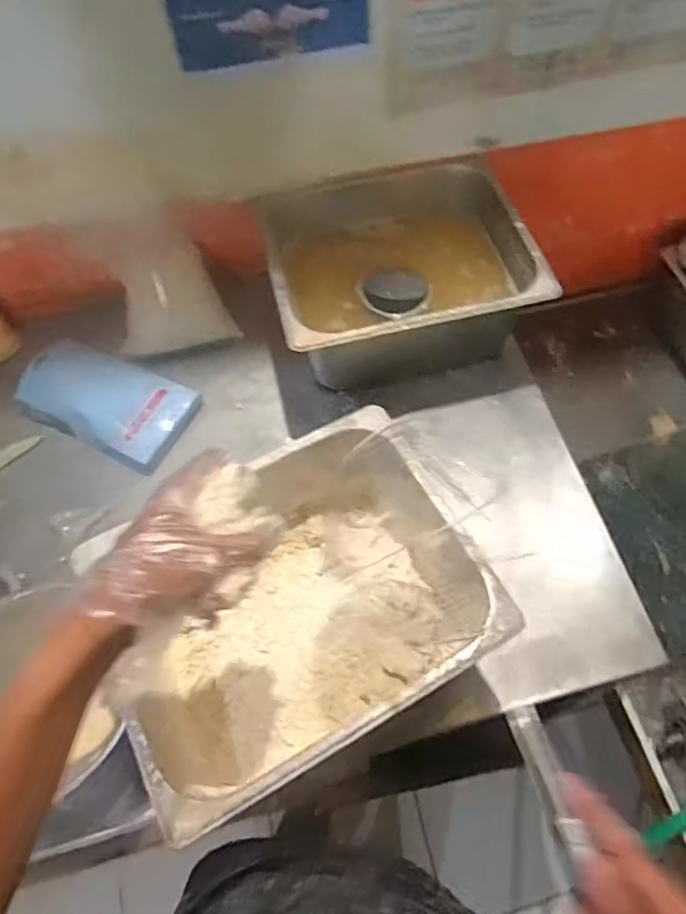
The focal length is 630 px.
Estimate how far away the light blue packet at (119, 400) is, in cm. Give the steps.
Endpoints: (29, 363), (179, 437)
Actual size ≈ 21.5 cm
Apparent size = √((179 - 29)² + (437 - 363)²) = 167 px
Distance = focal length × actual size / apparent size = 630 × 21.5 / 167 = 81.1 cm
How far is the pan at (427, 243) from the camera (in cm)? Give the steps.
Endpoints: (278, 313), (544, 255)
Actual size ≈ 36.1 cm
Apparent size = √((544 - 278)² + (313 - 255)²) = 272 px
Distance = focal length × actual size / apparent size = 630 × 36.1 / 272 = 83.6 cm
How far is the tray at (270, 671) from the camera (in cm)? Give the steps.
Endpoints: (122, 720), (447, 509)
Actual size ≈ 37.9 cm
Apparent size = √((447 - 122)² + (720 - 509)²) = 387 px
Distance = focal length × actual size / apparent size = 630 × 37.9 / 387 = 61.7 cm
